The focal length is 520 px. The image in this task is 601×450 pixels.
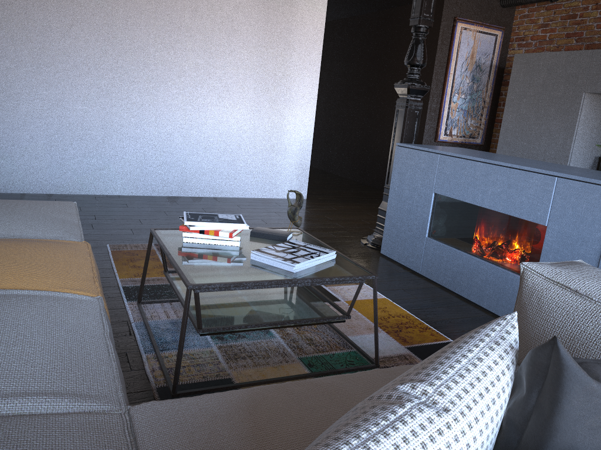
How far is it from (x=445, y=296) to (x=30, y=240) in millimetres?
2248

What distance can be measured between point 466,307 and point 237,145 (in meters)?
3.21

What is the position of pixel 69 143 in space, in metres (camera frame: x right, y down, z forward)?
(-2.12, -0.78, 4.77)

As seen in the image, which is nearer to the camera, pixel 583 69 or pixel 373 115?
pixel 583 69

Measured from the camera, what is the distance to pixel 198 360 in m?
2.06

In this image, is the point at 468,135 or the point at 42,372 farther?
the point at 468,135

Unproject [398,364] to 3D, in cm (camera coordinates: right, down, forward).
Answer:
(41, 58, 220)

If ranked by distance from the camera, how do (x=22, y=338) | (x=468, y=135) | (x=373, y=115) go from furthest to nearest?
(x=373, y=115), (x=468, y=135), (x=22, y=338)

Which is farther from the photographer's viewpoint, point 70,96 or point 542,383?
point 70,96

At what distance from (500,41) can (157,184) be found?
14.8ft

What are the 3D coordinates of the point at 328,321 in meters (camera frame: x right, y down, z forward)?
(0.11, 0.38, 2.09)

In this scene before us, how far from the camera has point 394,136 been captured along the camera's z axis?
4.05 m

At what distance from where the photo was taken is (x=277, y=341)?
229 cm

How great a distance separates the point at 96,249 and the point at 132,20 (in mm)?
2475

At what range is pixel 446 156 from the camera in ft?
10.6

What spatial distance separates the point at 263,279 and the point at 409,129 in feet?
8.12

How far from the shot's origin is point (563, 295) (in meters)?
1.40

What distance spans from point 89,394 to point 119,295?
1581 mm

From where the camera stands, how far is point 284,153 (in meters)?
5.68

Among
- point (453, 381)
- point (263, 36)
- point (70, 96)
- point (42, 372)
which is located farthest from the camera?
point (263, 36)

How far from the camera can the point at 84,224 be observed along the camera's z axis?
3.91 meters

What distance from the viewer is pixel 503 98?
6.68 m

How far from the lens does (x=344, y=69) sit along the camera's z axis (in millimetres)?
8117
